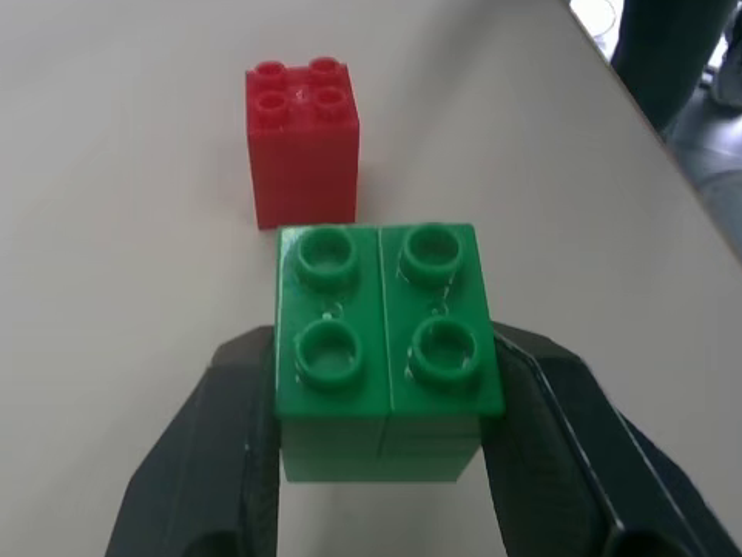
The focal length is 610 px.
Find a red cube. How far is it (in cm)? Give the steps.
Pixel: (303, 122)
Opposite edges: (249, 145), (358, 138)
Span in pixels = √((358 − 249)² + (145 − 138)²) = 109 px
Physical span ≈ 2.9 cm
Depth = focal length × physical span ÷ span in pixels = 610 × 2.9 ÷ 109 = 16.2 cm
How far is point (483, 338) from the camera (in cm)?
8.4
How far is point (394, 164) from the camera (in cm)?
19.8
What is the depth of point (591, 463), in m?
0.063
